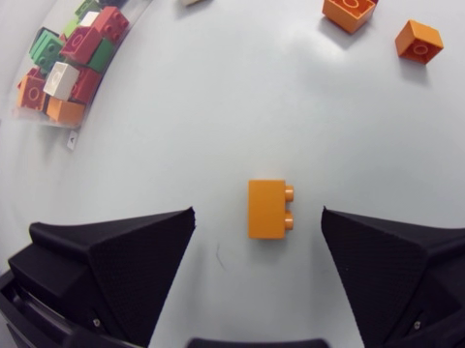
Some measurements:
how long is the thing, the orange brick at column 269, row 217
A: 3.1 cm
B: 1.4 cm
A
How wide should I open the fingers to get around the orange brick at column 269, row 217?
A: 6.1 cm
B: 1.9 cm
C: 3.4 cm
B
Which is nearer in depth, the orange brick at column 269, row 217 or the green brick at column 104, row 52?
A: the green brick
B: the orange brick
B
